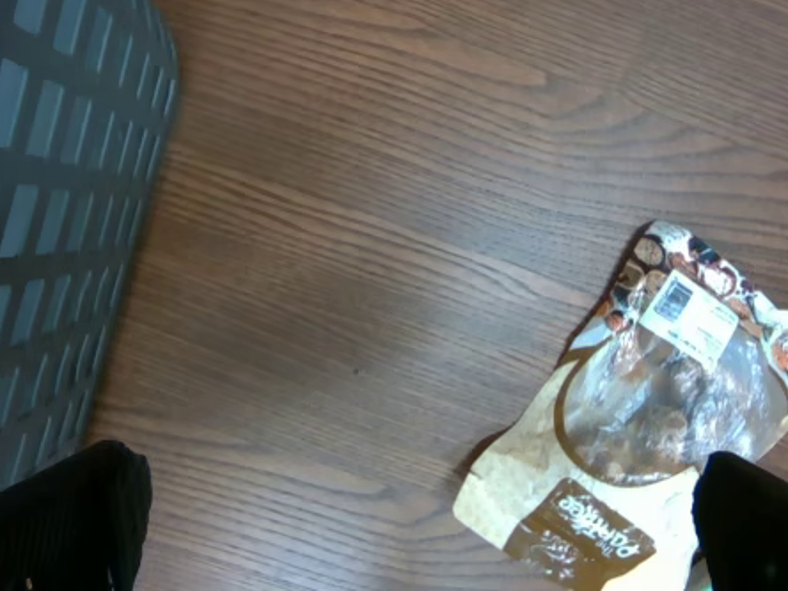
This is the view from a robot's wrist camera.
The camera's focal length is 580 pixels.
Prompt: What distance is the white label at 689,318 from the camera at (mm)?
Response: 346 mm

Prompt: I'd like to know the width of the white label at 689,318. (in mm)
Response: 50 mm

